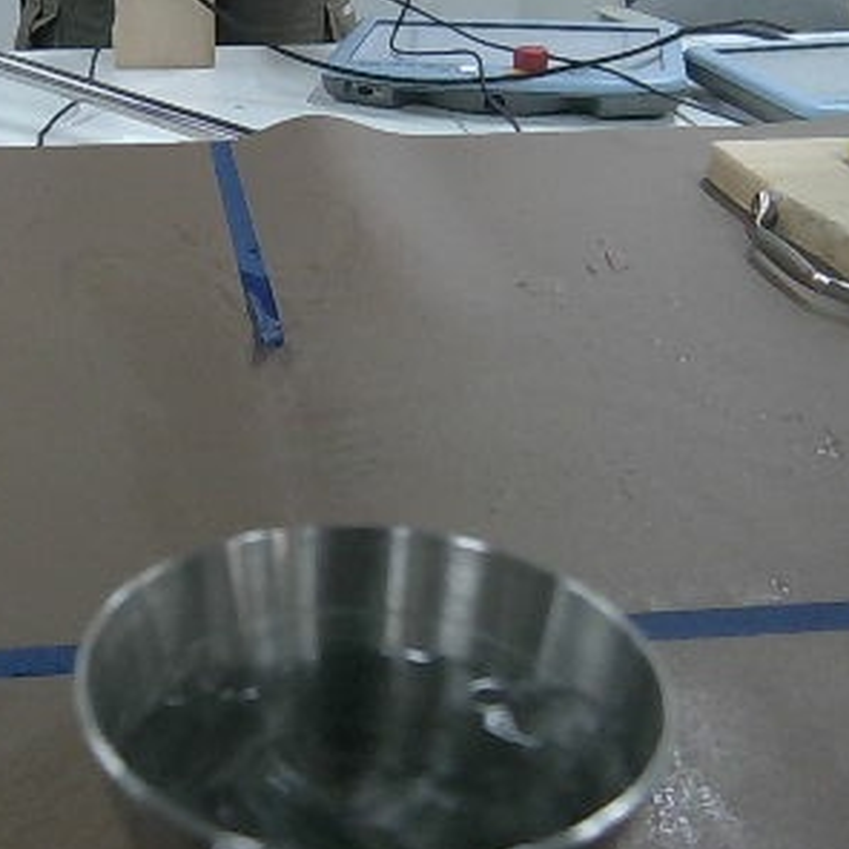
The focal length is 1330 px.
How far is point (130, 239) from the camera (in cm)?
53.6
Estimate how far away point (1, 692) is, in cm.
28.8
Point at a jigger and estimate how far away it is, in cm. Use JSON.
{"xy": [382, 747], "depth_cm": 20.3}
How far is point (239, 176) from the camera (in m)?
0.608
